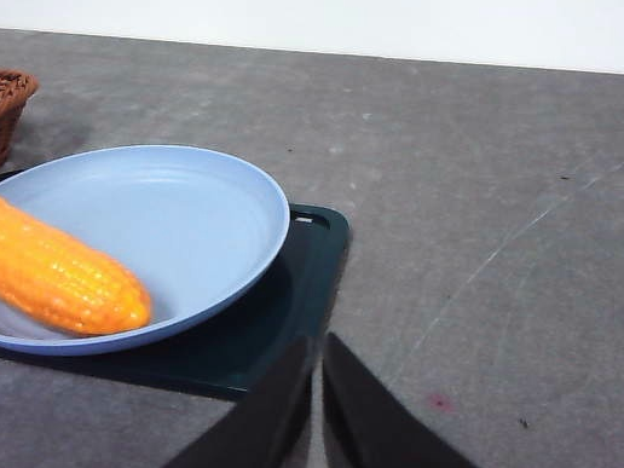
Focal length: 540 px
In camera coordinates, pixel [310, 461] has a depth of 23.3cm.
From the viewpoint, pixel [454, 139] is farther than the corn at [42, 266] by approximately 23.9cm.
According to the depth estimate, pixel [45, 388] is 26.2cm from the camera.
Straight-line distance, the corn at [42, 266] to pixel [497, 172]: 34.5cm.
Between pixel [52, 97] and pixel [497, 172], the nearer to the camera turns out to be pixel [497, 172].
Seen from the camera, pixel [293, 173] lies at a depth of 44.3cm.
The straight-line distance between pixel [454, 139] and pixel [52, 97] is 41.2cm.
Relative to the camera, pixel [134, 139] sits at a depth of 49.0cm.
